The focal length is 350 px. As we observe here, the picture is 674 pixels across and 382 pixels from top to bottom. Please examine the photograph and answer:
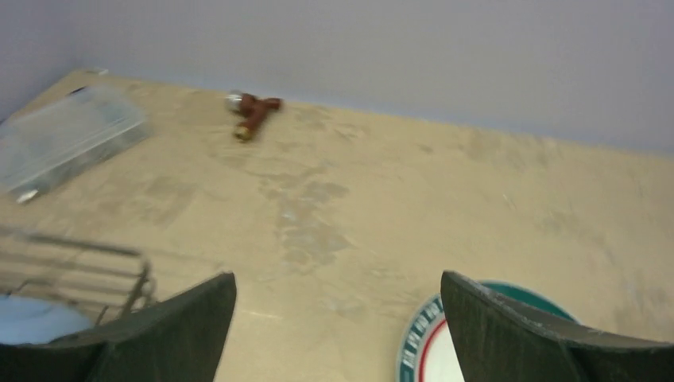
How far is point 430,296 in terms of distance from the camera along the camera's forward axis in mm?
384

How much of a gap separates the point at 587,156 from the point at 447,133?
213 millimetres

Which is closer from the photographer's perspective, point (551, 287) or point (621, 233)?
point (551, 287)

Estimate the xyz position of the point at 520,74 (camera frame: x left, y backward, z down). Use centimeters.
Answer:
(-26.0, -50.0, -17.7)

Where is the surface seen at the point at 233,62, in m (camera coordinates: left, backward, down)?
(0.192, -0.600, -0.232)

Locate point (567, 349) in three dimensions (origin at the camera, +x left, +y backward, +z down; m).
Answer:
(-0.043, -0.065, 0.029)

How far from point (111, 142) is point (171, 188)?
0.128 metres

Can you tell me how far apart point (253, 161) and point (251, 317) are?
241 millimetres

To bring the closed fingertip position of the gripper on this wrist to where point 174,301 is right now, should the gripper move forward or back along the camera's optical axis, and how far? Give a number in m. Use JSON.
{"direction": "back", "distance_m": 0.046}

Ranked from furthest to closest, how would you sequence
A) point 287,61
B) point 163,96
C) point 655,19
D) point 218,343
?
point 163,96 > point 287,61 > point 655,19 > point 218,343

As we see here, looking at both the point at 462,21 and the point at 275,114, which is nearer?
the point at 462,21

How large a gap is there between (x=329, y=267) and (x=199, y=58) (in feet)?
1.486

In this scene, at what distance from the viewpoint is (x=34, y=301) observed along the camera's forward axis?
0.990ft

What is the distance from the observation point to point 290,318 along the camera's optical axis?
370 millimetres

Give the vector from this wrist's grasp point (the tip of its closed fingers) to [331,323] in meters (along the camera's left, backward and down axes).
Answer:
(0.011, -0.220, 0.100)

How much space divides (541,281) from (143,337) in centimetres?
42.6

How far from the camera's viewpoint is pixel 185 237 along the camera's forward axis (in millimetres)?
436

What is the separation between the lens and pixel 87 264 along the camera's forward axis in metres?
0.412

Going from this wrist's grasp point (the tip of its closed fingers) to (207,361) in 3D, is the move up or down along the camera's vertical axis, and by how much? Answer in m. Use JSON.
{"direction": "down", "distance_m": 0.017}

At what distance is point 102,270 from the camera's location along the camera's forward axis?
0.407 m

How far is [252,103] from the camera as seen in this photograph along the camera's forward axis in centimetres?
56.9

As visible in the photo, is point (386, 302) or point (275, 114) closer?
point (386, 302)

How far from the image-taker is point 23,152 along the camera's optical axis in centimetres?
48.6

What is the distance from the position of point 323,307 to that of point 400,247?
121 millimetres

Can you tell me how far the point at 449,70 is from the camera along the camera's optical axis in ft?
1.709

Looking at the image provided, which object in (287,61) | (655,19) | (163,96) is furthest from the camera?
(163,96)

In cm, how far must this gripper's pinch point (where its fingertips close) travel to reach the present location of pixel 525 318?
7.7
